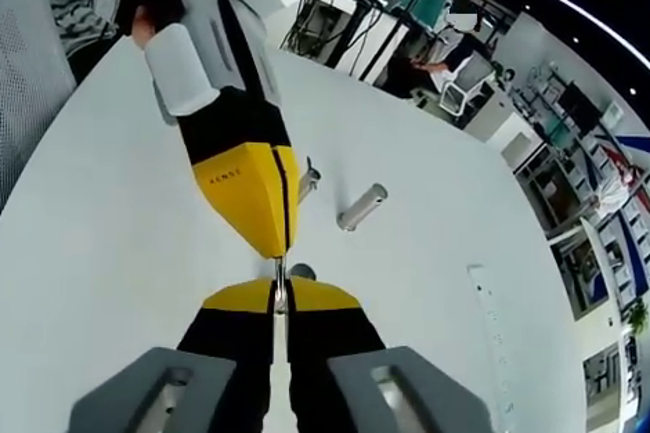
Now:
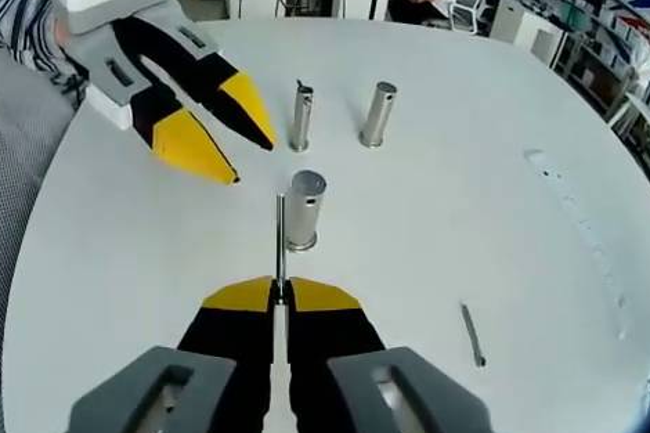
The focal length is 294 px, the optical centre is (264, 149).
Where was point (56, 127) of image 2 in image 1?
[54, 98]
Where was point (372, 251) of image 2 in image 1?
hidden
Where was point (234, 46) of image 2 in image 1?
hidden
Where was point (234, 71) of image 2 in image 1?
moved
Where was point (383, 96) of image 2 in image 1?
[374, 197]
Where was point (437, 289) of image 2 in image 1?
hidden
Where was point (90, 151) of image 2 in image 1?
[87, 144]
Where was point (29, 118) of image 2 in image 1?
[31, 81]
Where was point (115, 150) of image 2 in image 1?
[113, 153]
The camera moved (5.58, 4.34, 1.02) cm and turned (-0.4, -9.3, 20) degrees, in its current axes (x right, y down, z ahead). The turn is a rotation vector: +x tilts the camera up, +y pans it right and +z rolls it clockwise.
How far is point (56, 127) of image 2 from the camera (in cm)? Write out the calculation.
Match in image 1: (54, 98)
Lens distortion: too large to triangulate
Depth ≈ 28.8 cm
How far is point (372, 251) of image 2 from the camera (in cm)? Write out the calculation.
Match in image 1: hidden, so can't triangulate
Depth ≈ 19.5 cm
